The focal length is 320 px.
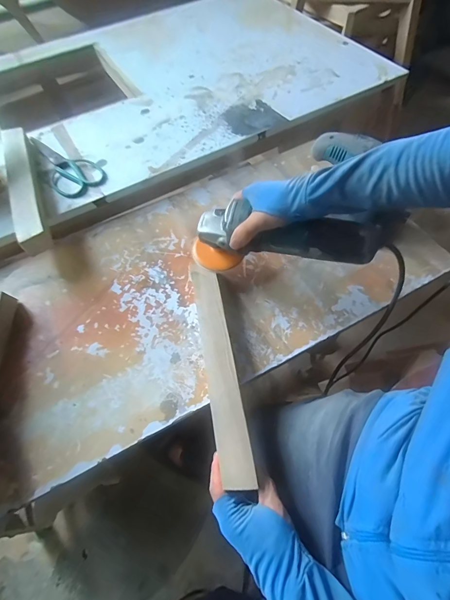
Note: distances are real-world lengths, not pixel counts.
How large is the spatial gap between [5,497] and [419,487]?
1.614 feet

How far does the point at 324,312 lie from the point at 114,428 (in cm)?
38.3

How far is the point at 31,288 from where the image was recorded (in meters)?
0.594

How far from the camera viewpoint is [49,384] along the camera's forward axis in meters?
0.504

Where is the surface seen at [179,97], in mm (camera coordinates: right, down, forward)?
(-119, -526, 828)

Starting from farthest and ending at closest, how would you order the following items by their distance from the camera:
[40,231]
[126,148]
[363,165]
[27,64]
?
1. [27,64]
2. [126,148]
3. [40,231]
4. [363,165]

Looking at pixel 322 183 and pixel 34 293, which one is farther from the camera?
pixel 34 293

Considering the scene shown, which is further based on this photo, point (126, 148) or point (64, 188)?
point (126, 148)

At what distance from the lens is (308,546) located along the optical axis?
387 mm

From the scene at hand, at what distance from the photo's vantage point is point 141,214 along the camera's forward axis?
2.250 feet

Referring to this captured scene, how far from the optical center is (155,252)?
2.067ft

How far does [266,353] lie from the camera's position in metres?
0.522

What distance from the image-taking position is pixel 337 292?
1.876 feet

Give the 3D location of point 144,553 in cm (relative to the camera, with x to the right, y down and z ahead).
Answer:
(-25.5, 79.6, 100.5)

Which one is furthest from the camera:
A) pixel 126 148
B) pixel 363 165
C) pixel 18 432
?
pixel 126 148

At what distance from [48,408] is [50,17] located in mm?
2414

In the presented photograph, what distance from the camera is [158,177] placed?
0.684 metres

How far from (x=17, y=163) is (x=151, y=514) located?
104.5cm

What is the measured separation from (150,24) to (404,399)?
1281mm

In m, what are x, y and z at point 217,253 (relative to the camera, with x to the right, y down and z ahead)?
(-0.013, -0.081, 0.556)

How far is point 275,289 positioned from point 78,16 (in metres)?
2.299

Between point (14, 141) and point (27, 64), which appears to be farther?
point (27, 64)

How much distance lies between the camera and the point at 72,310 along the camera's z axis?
22.44 inches
